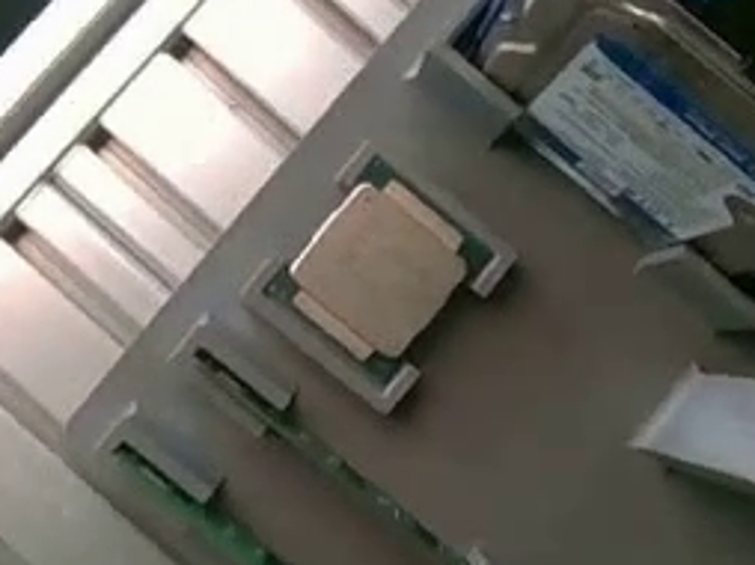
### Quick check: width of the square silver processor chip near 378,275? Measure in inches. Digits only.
1.7

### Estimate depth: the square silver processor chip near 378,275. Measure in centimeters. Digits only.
35.6

